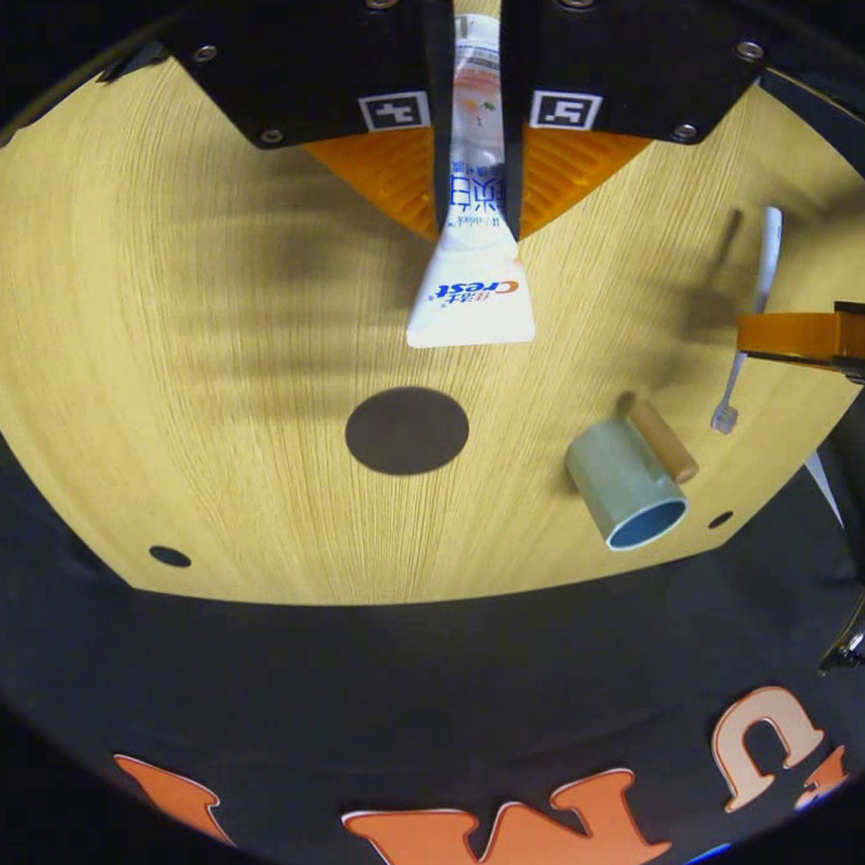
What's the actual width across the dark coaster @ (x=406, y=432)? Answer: approximately 10.1 cm
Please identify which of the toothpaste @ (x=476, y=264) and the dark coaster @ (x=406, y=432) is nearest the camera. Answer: the toothpaste
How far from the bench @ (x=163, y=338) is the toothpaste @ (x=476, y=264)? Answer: approximately 23.3 cm
